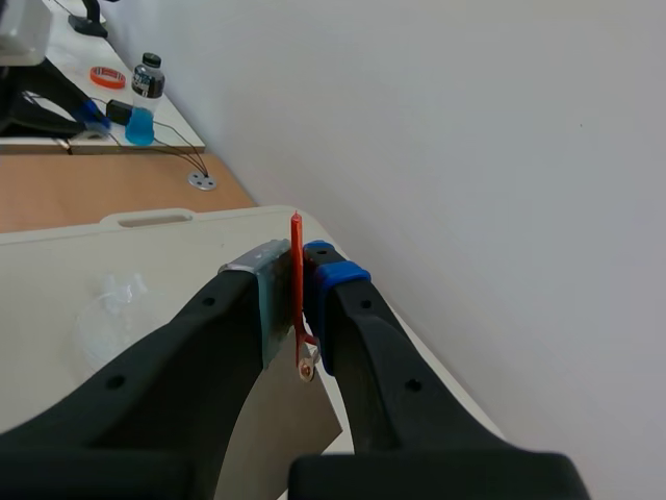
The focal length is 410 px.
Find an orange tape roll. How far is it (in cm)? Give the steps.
Position in the image: (106, 77)
Edges: (90, 78), (125, 78)
Size in the image = 125 - 90 = 35 px
Actual size ≈ 9.6 cm
Depth = focal length · actual size / size in the image = 410 · 9.6 / 35 = 112.5 cm
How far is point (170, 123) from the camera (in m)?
1.164
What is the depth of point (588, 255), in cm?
56.6
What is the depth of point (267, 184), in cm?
103.0
